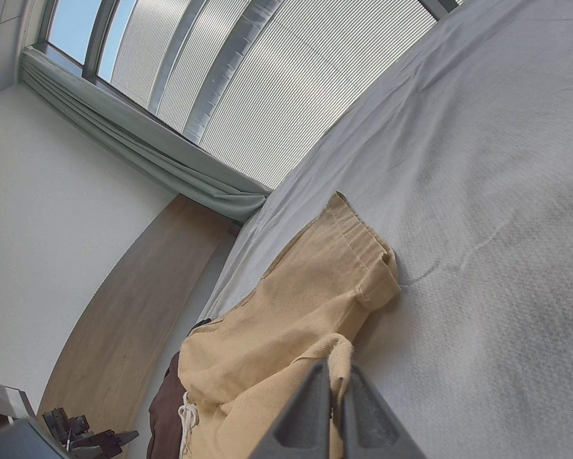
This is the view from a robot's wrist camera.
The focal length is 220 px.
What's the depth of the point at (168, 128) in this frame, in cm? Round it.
about 124 centimeters
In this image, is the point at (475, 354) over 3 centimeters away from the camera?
yes
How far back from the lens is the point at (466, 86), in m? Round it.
about 0.18 meters
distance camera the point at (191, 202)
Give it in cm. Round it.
about 141 centimeters
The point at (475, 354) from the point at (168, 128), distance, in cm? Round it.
about 156 centimeters
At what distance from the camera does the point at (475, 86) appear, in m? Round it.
about 0.16 meters
